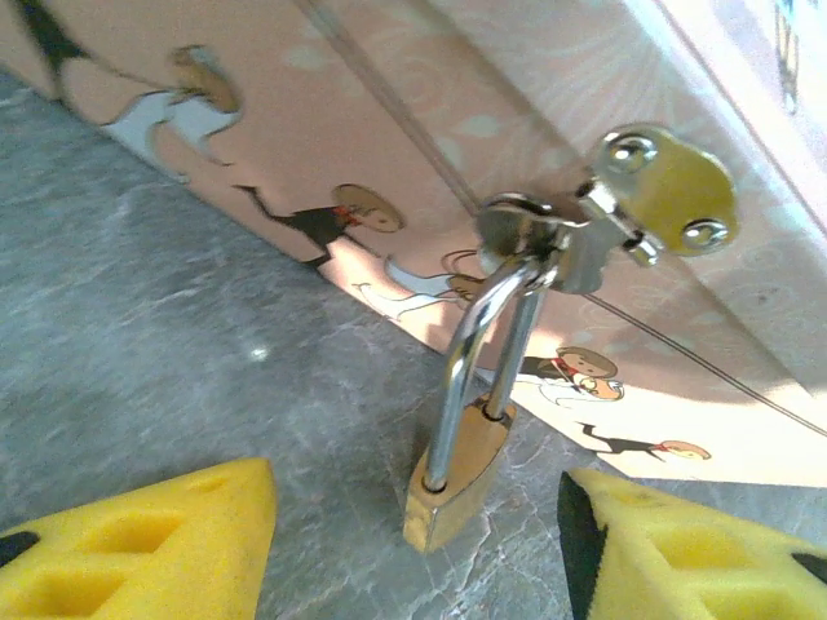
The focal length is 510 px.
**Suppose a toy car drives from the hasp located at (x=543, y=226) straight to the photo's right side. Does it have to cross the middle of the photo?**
no

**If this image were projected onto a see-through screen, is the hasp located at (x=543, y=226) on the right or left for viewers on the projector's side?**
right

